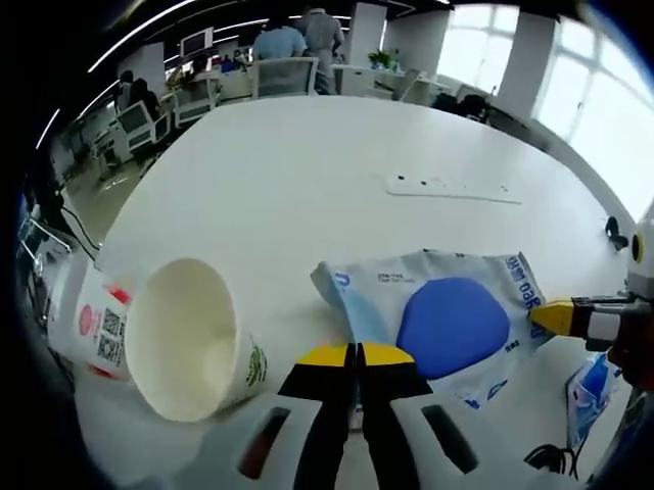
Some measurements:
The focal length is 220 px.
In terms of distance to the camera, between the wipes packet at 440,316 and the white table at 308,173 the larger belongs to the white table.
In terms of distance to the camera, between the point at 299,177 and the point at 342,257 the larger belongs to the point at 299,177.
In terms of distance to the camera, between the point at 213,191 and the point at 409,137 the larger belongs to the point at 409,137.
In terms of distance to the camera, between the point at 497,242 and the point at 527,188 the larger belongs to the point at 527,188.
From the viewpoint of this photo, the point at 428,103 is 2.170 metres away.
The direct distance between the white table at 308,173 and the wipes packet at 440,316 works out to 0.237 metres.
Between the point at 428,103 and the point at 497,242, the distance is 2.844 metres.
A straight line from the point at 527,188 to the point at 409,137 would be 0.315 metres long.
